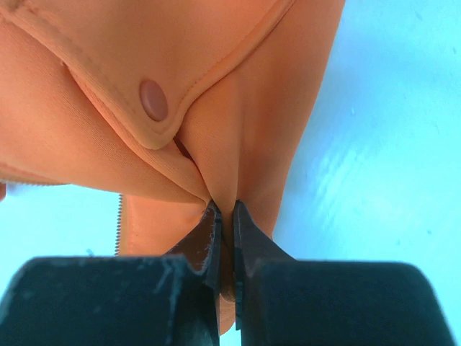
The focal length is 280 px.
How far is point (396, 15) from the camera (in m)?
0.142
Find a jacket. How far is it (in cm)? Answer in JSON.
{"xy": [245, 137], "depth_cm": 14.1}
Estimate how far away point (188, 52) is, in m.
0.133
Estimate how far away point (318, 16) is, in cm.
13.5
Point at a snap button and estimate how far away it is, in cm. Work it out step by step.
Pixel: (153, 99)
Edges: (146, 79), (160, 120)
Apparent size = sqrt((160 - 146)^2 + (120 - 79)^2) = 43 px
Actual size ≈ 1.9 cm
Depth = focal length * actual size / apparent size = 280 * 1.9 / 43 = 12.4 cm
